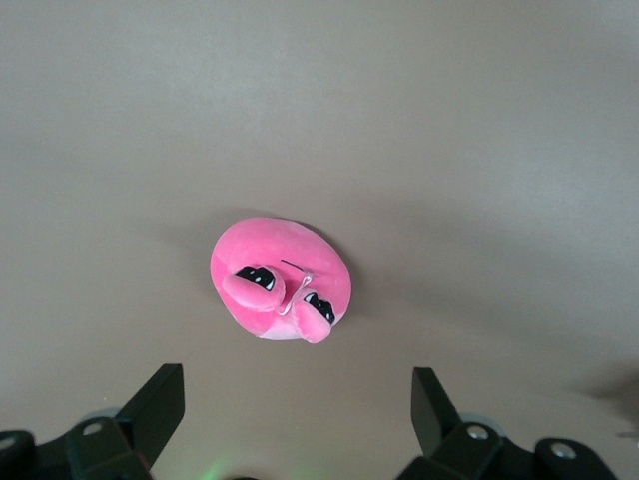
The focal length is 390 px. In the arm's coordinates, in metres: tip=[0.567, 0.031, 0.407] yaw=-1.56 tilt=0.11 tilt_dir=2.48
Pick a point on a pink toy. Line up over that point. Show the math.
Pink toy: pixel (281, 279)
Where the gripper would land: (334, 239)
Gap right in the picture ≈ -0.051 m
Gap up in the picture ≈ -0.018 m
Picture right, in the arm's axes = (cos(yaw), sin(yaw)) = (cos(-1.56), sin(-1.56)) = (0.011, -1.000)
Picture up, in the arm's axes = (-sin(yaw), cos(yaw)) = (1.000, 0.011)
Move = gap right * picture right + gap up * picture up = -0.051 * (0.011, -1.000) + (-0.018) * (1.000, 0.011) = (-0.019, 0.051) m
Goal = tip + move = (0.567, 0.031) + (-0.019, 0.051) = (0.548, 0.082) m
Distance to move = sqrt((-0.019)^2 + 0.051^2) = 0.054 m
Lined up before the move (within 0.02 m)? 0.054 >= 0.02, so no
